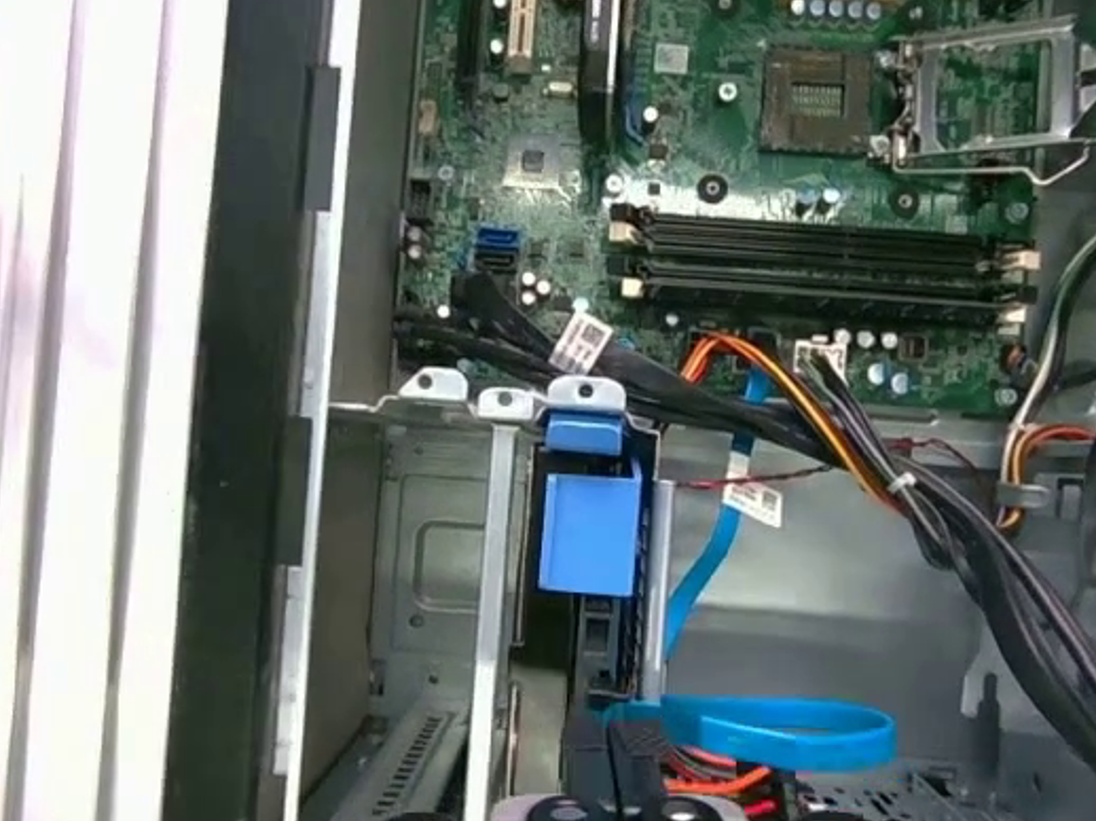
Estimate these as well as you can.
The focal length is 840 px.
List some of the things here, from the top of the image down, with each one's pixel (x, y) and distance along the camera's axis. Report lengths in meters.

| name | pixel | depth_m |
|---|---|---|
| black RAM slot | [663, 235] | 0.318 |
| black RAM slot | [663, 284] | 0.306 |
| blue plastic drive caddy | [591, 523] | 0.186 |
| blue flat SATA cable | [794, 735] | 0.183 |

